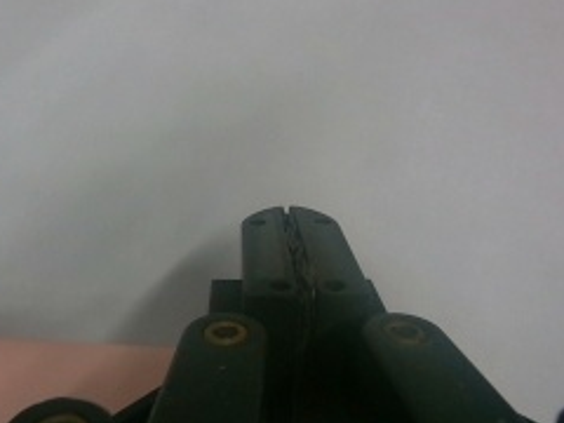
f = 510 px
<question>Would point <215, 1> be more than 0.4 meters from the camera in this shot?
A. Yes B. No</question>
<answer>B</answer>
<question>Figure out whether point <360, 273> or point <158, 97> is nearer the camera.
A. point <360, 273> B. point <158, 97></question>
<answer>A</answer>
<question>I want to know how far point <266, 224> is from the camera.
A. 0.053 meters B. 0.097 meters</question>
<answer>B</answer>
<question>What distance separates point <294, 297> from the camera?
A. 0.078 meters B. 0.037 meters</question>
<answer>A</answer>
